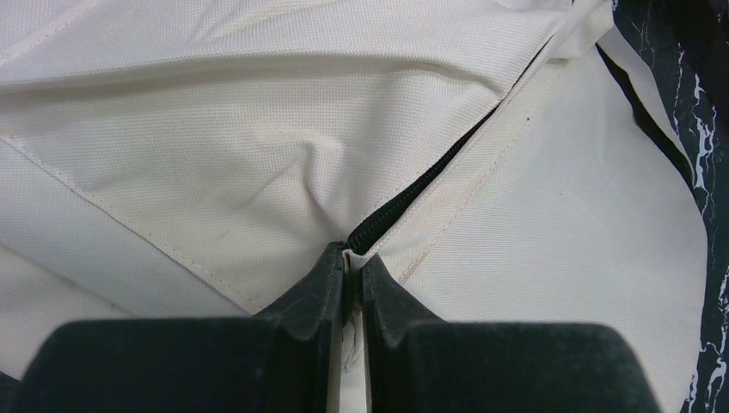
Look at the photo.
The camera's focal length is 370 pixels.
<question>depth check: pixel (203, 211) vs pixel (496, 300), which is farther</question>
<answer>pixel (496, 300)</answer>
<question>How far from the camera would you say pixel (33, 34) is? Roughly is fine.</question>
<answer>roughly 5 inches</answer>
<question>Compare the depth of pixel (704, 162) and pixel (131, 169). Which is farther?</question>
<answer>pixel (704, 162)</answer>
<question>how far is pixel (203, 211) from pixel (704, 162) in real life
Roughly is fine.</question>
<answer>roughly 17 inches</answer>
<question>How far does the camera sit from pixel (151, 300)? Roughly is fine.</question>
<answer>roughly 6 inches</answer>
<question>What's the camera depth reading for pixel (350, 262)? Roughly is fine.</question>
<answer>roughly 5 inches</answer>
